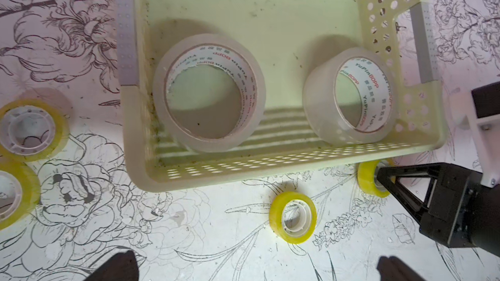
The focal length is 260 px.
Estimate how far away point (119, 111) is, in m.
0.235
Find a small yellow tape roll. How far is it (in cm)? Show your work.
Pixel: (296, 234)
Endpoints: (270, 210), (315, 225)
Apparent size = √((315 − 270)² + (225 − 210)²) = 47 px
Actual size ≈ 5.2 cm
Distance = focal length × actual size / apparent size = 260 × 5.2 / 47 = 28.8 cm
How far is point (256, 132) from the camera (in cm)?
27.5
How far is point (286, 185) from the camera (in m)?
0.286
